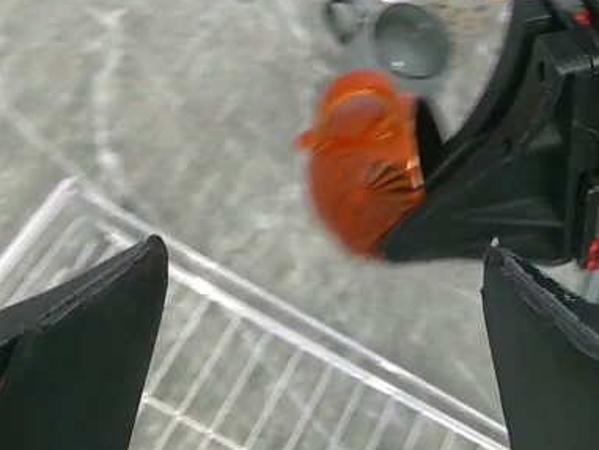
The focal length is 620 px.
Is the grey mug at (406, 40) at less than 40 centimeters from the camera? no
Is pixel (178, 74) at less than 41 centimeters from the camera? no
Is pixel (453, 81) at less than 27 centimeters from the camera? no
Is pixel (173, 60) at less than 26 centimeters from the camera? no
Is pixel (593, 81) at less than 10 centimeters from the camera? no
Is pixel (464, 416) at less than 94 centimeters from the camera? yes
